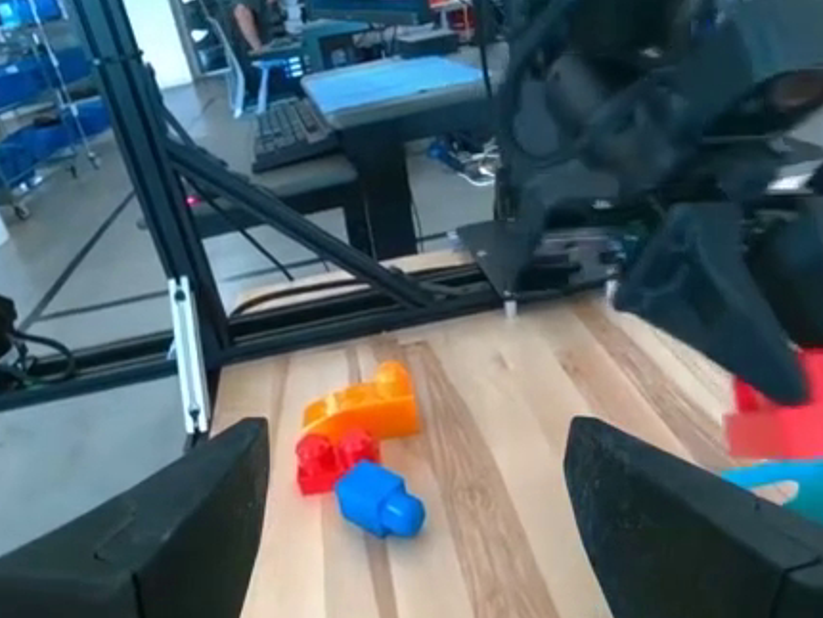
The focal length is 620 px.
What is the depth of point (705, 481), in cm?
7.8
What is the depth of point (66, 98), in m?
5.50
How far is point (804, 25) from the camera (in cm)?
21.8
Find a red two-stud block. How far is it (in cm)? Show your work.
Position in the image: (326, 460)
Edges: (297, 466), (377, 456)
Size in the image = √((377 − 297)² + (466 − 456)²) = 81 px
Actual size ≈ 6.0 cm
Depth = focal length × actual size / size in the image = 620 × 6.0 / 81 = 45.9 cm
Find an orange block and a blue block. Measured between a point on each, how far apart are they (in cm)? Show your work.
Orange block: pixel (374, 406), depth ≈ 49.0 cm
Blue block: pixel (378, 502), depth ≈ 40.9 cm
Gap across the image ≈ 5.5 cm
Depth gap = 49.0 − 40.9 = 8.1 cm
Straight-line distance = √(gap across the image² + depth gap²) = √(5.5² + 8.1²) = 9.8 cm
